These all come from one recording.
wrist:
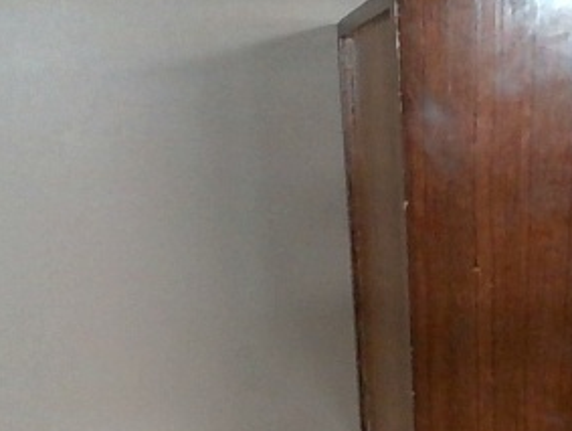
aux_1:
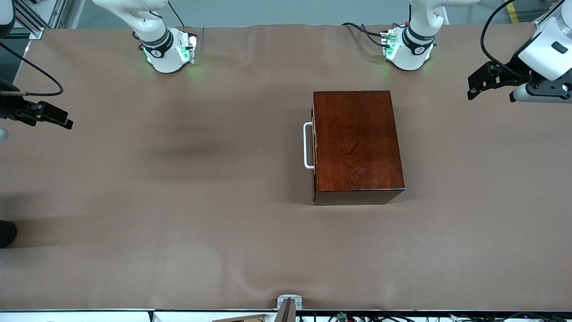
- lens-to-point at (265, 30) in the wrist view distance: 61.3 cm
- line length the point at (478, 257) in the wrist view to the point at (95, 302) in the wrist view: 33.3 cm
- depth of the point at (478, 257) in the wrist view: 42.9 cm
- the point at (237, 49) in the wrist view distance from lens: 61.4 cm
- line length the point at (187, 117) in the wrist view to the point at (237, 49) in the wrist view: 6.6 cm
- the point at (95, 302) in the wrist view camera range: 63.3 cm
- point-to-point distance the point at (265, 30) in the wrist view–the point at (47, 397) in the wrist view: 34.9 cm
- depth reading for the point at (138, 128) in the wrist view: 61.7 cm
